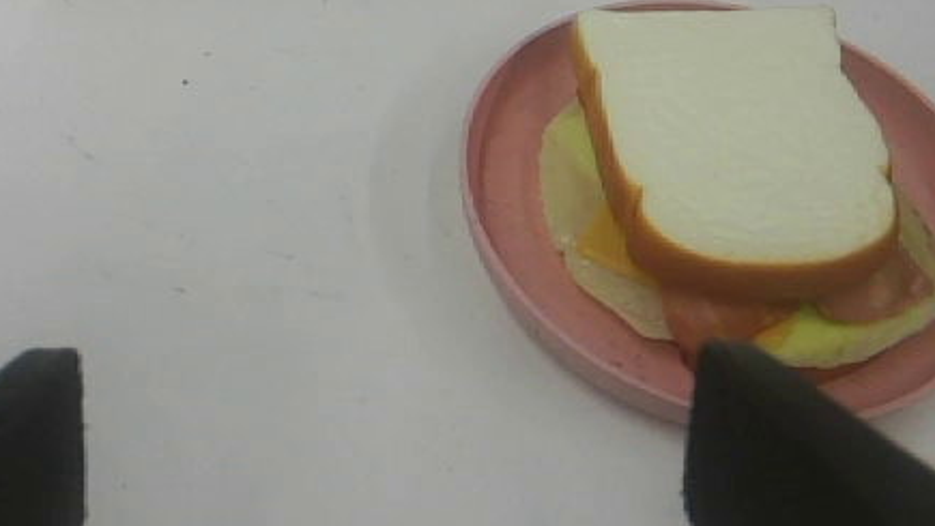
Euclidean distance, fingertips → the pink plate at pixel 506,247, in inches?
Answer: ~12.0 in
